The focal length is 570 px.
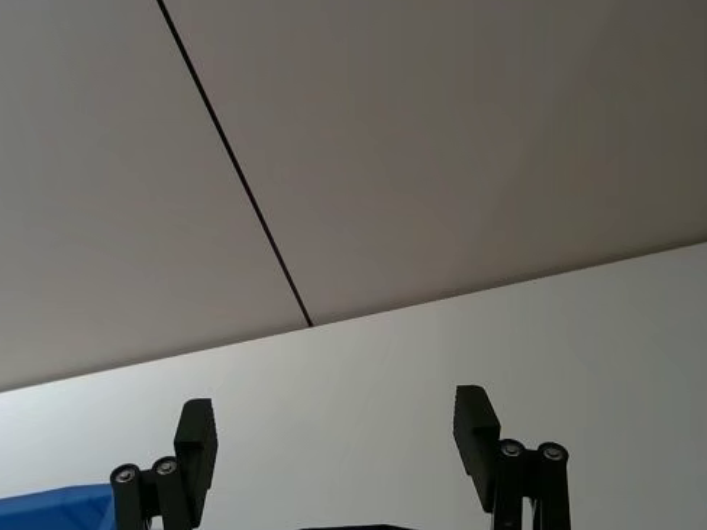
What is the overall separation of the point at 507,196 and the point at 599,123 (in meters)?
0.088

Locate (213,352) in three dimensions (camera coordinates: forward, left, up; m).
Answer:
(0.588, 0.146, -0.091)

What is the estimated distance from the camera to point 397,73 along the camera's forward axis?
43.8cm

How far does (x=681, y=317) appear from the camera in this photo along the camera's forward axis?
0.448 metres

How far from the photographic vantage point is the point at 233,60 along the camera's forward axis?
0.439 meters

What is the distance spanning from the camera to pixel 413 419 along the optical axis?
44.4 centimetres

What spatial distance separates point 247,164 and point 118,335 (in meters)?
0.265

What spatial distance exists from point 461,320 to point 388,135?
17.7cm

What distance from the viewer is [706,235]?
0.503 m

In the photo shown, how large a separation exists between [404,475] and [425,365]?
4.16 inches

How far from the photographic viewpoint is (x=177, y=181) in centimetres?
50.1

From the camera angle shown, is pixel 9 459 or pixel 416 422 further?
pixel 9 459

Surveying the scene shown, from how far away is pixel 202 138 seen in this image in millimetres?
477

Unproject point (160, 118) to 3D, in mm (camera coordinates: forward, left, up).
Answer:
(468, 162, 123)

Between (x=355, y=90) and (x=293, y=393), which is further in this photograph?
(x=293, y=393)

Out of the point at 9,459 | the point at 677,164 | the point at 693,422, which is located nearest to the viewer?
the point at 693,422

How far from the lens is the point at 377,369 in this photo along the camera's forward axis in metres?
0.498

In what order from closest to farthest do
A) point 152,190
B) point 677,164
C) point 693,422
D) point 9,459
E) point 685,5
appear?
1. point 693,422
2. point 685,5
3. point 677,164
4. point 152,190
5. point 9,459

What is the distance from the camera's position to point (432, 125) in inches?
18.11

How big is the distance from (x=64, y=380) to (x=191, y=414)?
0.562 metres

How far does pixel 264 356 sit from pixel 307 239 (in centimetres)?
12.6

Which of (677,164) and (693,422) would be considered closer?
(693,422)

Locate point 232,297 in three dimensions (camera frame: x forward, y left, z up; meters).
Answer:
(0.572, 0.123, -0.033)
